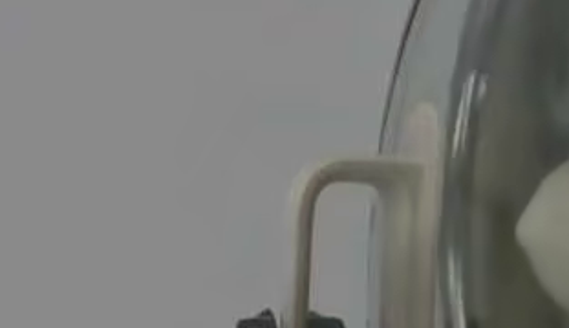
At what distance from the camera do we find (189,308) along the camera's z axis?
0.489 metres

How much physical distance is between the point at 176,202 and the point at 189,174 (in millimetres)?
25

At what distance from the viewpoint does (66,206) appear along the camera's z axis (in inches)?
18.85

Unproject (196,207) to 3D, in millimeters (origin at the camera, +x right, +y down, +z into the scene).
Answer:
(-72, 36, 492)

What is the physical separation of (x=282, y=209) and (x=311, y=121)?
0.253ft

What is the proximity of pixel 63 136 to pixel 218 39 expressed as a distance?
148mm

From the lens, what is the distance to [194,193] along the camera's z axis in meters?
0.492

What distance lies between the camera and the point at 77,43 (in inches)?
18.89

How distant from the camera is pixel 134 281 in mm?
484

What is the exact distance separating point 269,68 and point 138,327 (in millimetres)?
237

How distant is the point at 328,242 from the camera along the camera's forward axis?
0.508m

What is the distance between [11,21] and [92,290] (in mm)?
225

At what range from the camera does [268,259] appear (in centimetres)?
49.9

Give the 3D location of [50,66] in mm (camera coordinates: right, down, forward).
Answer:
(-188, -78, 477)

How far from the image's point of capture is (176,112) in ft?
1.611

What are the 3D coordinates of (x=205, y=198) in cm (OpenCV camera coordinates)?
(-6.5, 2.9, 49.4)

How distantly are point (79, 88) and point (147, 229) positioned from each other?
126 mm

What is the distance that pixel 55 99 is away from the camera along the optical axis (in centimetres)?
47.8
